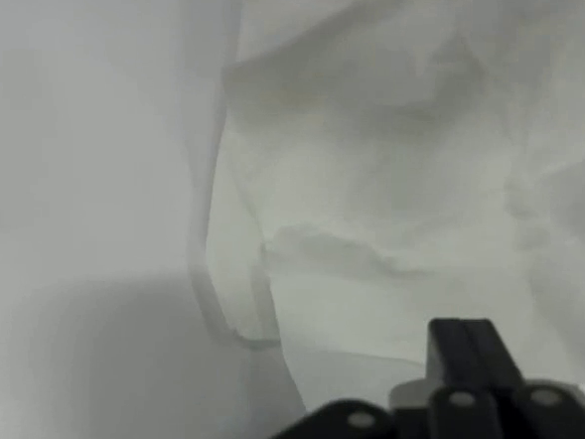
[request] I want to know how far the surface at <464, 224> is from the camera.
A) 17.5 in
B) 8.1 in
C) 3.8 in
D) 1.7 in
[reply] B) 8.1 in
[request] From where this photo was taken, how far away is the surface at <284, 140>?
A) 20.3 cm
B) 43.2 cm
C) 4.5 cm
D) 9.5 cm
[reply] A) 20.3 cm
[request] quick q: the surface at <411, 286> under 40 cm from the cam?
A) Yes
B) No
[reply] A) Yes
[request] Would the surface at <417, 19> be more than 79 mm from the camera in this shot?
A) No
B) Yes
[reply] B) Yes
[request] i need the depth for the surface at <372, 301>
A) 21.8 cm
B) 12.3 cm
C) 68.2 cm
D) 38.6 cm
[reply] A) 21.8 cm
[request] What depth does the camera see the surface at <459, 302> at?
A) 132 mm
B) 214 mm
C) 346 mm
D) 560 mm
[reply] B) 214 mm
